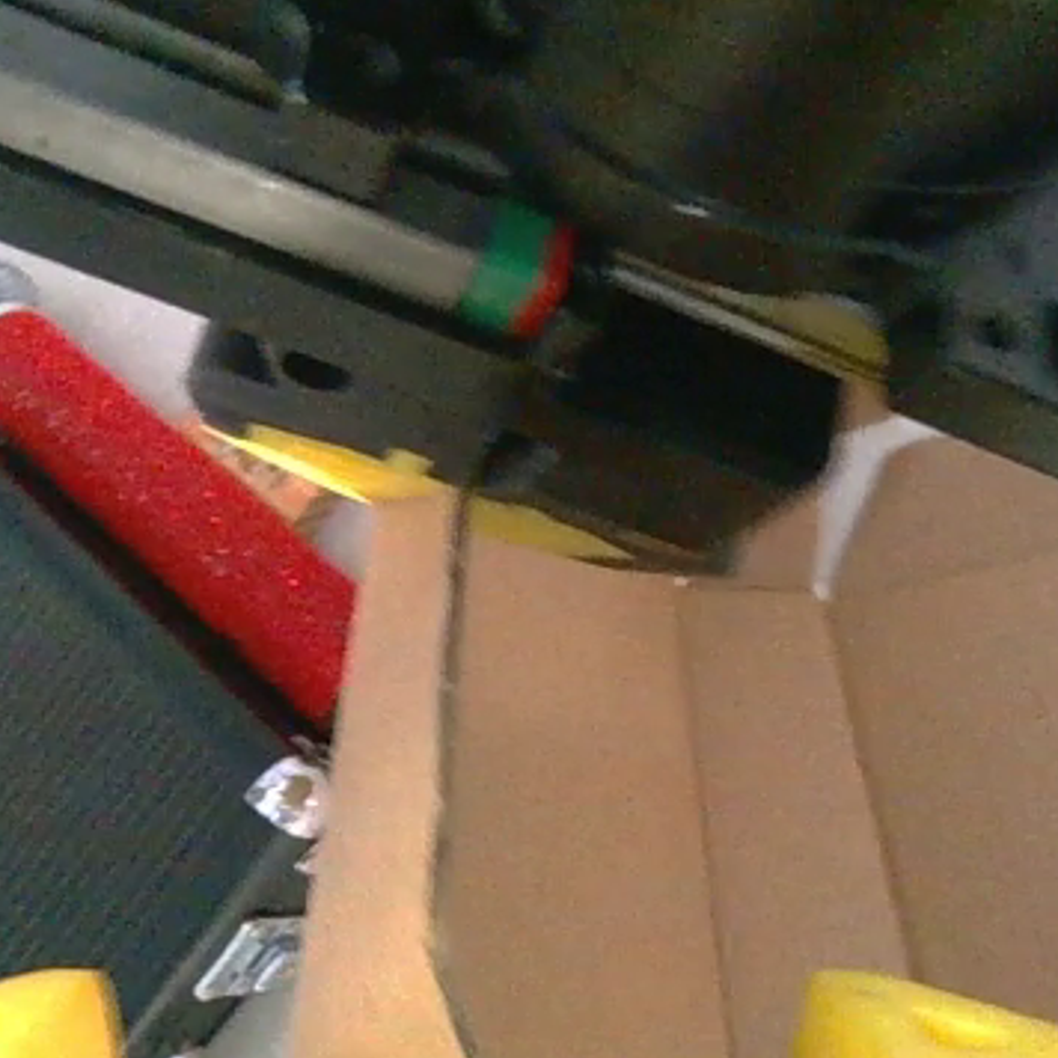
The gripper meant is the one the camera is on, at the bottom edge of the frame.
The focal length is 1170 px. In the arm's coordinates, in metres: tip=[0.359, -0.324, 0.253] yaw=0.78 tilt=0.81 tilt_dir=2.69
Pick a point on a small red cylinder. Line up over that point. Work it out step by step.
Small red cylinder: at (153, 488)
Spot straight below the gripper: (453, 1036)
Offset right in the image ≈ -0.158 m
Offset up in the image ≈ 0.143 m
Image right, in the arm's axes = (cos(yaw), sin(yaw)) = (cos(0.78), sin(0.78)) = (0.711, 0.703)
Image up, in the arm's axes = (-sin(yaw), cos(yaw)) = (-0.703, 0.711)
Move = offset right * image right + offset up * image up = -0.158 * (0.711, 0.703) + 0.143 * (-0.703, 0.711) = (-0.213, -0.009) m
New position = tip + move = (0.359, -0.324) + (-0.213, -0.009) = (0.146, -0.333) m
Length of the move = sqrt((-0.213)^2 + (-0.009)^2) = 0.213 m
Lined up to begin with (within 0.02 m)? 0.213 >= 0.02, so no
